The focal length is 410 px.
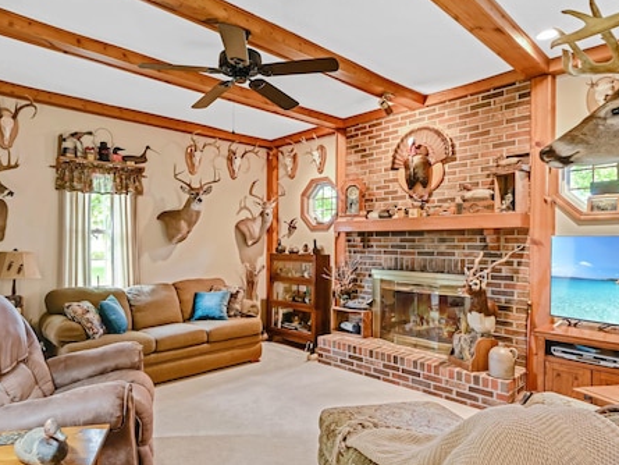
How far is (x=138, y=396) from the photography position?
209cm

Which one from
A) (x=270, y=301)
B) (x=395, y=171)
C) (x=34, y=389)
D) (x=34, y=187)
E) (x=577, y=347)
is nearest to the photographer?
(x=34, y=389)

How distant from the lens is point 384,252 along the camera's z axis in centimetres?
476

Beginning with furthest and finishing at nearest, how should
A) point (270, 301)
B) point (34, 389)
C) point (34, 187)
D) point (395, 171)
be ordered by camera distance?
point (270, 301) > point (395, 171) > point (34, 187) > point (34, 389)

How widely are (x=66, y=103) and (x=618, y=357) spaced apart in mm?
5259

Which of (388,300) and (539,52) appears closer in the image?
(539,52)

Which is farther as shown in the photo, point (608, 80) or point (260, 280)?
point (260, 280)

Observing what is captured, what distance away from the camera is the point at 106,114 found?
440cm

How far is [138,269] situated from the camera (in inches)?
180

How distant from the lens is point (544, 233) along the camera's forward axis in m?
3.67

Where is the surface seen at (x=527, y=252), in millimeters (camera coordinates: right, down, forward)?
(1887, 187, 3764)

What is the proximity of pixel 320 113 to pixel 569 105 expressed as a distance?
2.44 m

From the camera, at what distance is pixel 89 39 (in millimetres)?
3026

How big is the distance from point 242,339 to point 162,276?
1.34 metres

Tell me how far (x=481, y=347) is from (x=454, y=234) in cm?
112

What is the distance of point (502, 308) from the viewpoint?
12.8ft

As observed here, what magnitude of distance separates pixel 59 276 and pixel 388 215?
11.6 ft

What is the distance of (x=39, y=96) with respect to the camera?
3.92 metres

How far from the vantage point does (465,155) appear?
426 centimetres

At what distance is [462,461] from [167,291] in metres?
4.04

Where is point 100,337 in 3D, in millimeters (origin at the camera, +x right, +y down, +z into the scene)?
(-1852, 931, 3425)

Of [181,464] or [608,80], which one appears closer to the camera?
[181,464]

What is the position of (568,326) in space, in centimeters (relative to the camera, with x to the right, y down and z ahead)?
(206, 76, 346)
